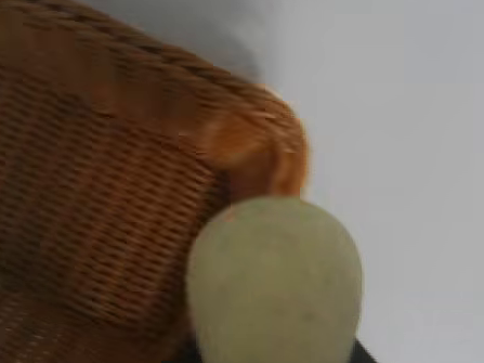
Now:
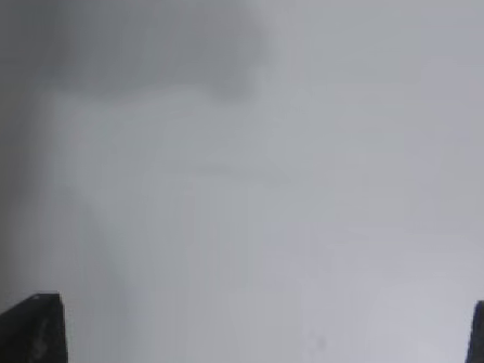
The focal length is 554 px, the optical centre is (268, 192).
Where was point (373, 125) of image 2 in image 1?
out of view
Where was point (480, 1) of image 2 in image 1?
out of view
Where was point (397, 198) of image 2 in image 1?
out of view
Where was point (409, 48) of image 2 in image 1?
out of view
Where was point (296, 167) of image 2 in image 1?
out of view
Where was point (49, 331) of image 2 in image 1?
on the gripper
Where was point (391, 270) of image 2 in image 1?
out of view
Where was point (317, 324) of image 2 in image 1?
out of view
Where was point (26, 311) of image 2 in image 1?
on the gripper
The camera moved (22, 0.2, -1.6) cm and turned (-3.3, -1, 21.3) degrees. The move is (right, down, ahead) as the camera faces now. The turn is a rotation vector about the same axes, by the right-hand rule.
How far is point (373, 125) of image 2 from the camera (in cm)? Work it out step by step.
Match in image 1: out of view, so can't triangulate
Depth by eye ≈ 32.3 cm
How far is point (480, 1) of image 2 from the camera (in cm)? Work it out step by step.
Match in image 1: out of view, so can't triangulate
Depth by eye ≈ 31.9 cm
